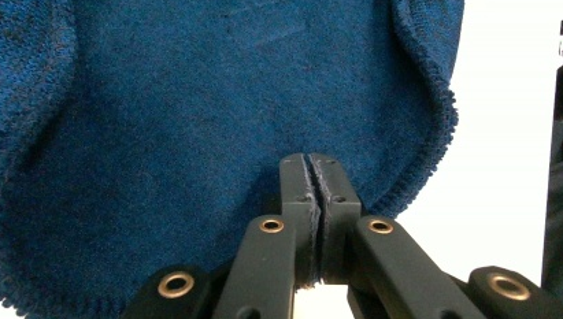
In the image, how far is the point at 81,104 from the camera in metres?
0.098

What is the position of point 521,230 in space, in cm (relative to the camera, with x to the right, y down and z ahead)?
(11.3, 3.3, 13.9)

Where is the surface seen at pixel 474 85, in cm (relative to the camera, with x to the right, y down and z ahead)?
(10.3, -3.9, 15.7)

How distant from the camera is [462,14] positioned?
15.8cm

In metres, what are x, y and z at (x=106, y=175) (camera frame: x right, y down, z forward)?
(-0.057, 0.005, 0.095)

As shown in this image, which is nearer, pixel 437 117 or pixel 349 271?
pixel 349 271

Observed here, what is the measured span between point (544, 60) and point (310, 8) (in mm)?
150

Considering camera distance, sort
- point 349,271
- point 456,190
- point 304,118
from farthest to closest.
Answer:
point 456,190 > point 304,118 > point 349,271

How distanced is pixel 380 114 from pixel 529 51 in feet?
0.419

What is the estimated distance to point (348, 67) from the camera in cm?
12.6

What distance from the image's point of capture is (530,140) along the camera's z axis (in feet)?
0.511

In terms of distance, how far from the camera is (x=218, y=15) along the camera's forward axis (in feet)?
0.377

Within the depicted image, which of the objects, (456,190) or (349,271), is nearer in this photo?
(349,271)

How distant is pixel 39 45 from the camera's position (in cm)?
9.7

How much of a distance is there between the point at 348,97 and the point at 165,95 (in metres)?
0.071

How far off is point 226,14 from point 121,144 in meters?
0.064

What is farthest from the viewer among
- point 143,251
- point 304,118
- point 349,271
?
point 304,118

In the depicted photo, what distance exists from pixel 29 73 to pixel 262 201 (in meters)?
0.086

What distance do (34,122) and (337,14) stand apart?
12.2cm

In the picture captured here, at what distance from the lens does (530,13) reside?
184mm

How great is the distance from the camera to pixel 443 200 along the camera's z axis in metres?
0.134

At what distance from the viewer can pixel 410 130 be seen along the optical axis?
11.5 cm

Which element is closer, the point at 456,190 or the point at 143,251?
the point at 143,251
